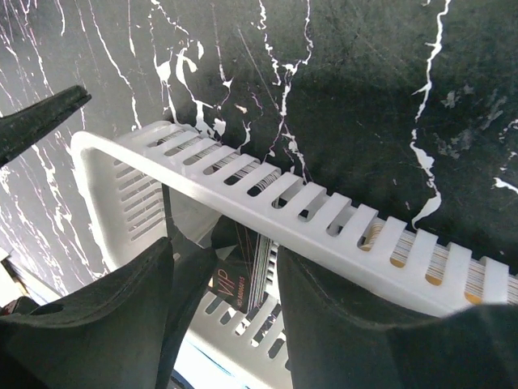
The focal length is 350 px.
Suppose the orange card seen at x=400, y=261 is moved to where the black VIP-lettered card seen at x=235, y=285 now sits. Which way does it go in the image, right or left?
A. right B. left
-> B
If the orange card seen at x=400, y=261 were moved to exactly where the black VIP-lettered card seen at x=235, y=285 is, would it look smaller in the photo?
A. no B. yes
-> B
Is it accurate to tell a viewer of this photo that the black VIP-lettered card seen at x=235, y=285 sits on the right side of the orange card seen at x=400, y=261?
A. yes B. no
-> B
Which of the orange card seen at x=400, y=261 or the black VIP-lettered card seen at x=235, y=285 could a straight wire from the camera reach using the shorter length?
A. the orange card B. the black VIP-lettered card
-> A
